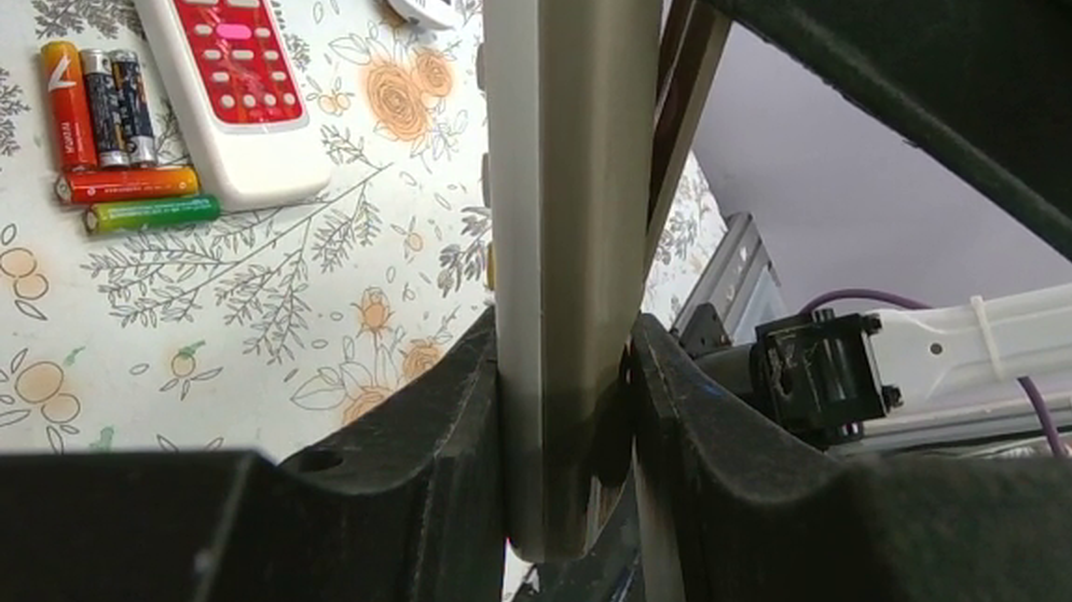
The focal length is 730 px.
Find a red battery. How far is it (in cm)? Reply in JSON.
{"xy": [60, 54], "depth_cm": 23.6}
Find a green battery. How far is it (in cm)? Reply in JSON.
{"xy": [135, 213], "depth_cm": 24.1}
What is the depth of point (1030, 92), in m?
0.09
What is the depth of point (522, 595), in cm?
35.5
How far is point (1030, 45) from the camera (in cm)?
8.7
